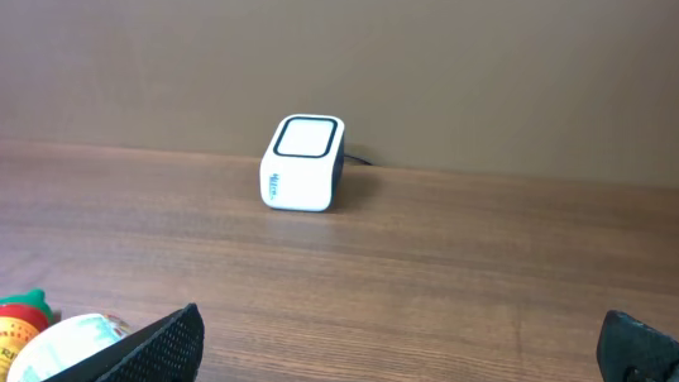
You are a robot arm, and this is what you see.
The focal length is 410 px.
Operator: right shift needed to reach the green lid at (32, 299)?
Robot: Nope.
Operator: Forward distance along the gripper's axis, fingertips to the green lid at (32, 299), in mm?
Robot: About 168 millimetres.
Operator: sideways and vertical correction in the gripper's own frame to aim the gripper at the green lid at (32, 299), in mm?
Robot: Left by 279 millimetres / down by 139 millimetres.
